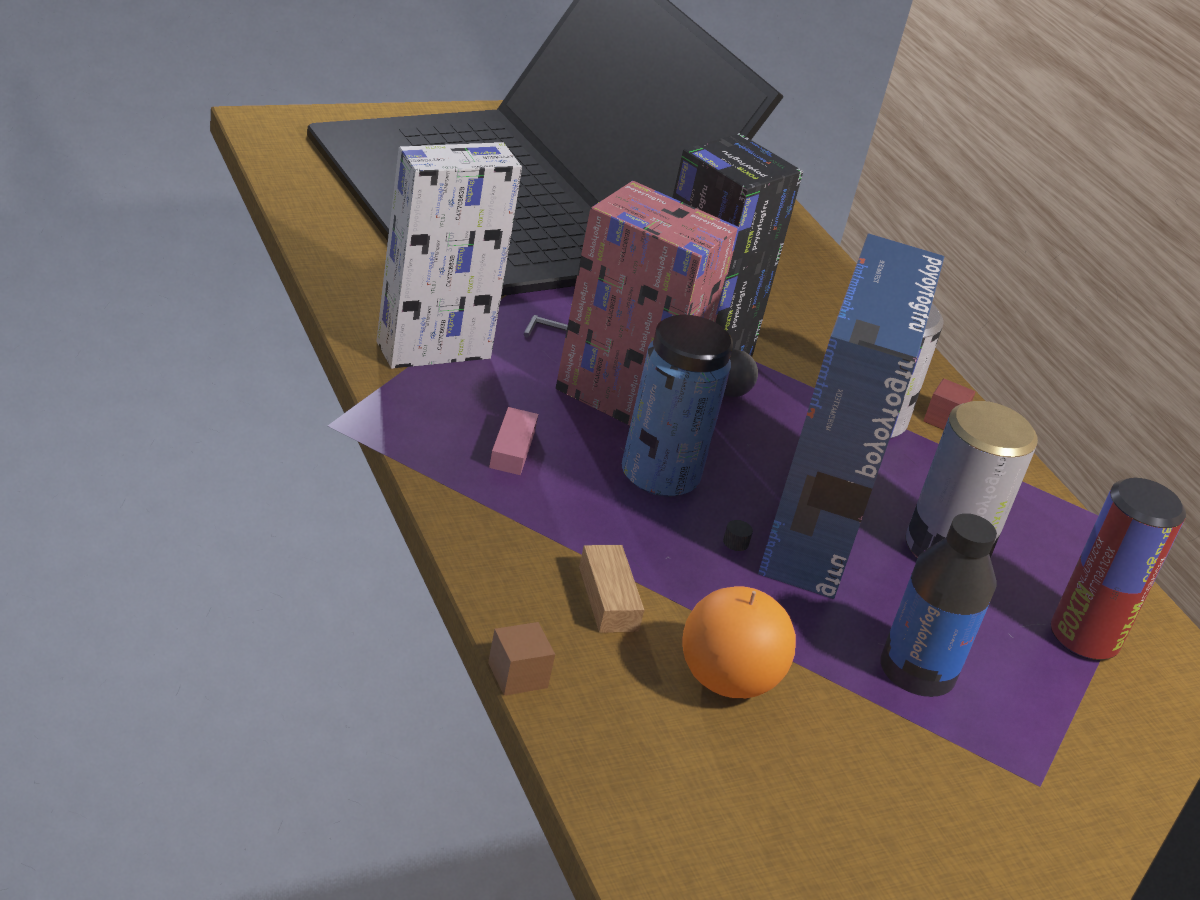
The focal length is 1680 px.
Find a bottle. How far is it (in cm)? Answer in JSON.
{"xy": [942, 609], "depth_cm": 111.1}
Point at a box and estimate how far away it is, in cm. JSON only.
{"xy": [851, 414], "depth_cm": 113.4}
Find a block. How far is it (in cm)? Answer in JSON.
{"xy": [521, 658], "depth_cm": 107.3}
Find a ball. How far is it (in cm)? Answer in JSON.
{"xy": [741, 374], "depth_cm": 138.6}
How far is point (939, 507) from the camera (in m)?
1.241
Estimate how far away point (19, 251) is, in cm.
290.1
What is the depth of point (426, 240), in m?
1.294
